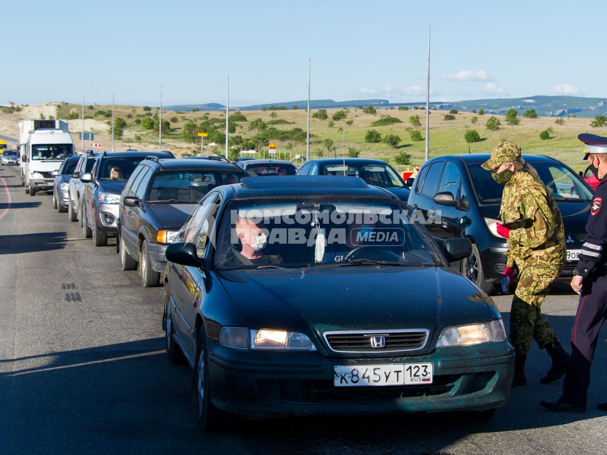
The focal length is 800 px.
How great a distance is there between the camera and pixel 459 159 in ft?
35.7

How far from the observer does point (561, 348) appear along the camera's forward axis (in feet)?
19.8

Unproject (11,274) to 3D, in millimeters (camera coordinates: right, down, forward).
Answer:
(-4317, 702, 11903)

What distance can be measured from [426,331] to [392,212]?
5.28 ft

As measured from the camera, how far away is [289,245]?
5.53m

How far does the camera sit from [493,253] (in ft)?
31.6

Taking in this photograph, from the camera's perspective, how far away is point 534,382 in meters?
6.12

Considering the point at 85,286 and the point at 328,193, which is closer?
the point at 328,193

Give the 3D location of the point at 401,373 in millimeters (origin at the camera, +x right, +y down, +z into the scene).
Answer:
(529, 789, 4335)

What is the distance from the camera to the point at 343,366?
430cm

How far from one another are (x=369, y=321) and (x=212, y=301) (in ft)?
3.34

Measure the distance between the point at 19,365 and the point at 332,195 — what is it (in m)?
3.00

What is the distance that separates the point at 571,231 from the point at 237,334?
630 centimetres

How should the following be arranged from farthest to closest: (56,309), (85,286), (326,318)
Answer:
(85,286) → (56,309) → (326,318)

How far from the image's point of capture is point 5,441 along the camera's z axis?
15.5ft

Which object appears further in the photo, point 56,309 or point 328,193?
point 56,309

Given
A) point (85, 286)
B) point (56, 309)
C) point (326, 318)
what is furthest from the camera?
point (85, 286)

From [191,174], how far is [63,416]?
6646mm

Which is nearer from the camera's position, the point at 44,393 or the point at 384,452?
the point at 384,452

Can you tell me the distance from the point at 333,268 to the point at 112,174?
38.1ft

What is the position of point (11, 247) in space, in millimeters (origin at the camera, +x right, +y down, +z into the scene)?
(-5631, 378, 15506)

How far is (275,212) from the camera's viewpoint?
5.70 metres

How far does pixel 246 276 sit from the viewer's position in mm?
5118
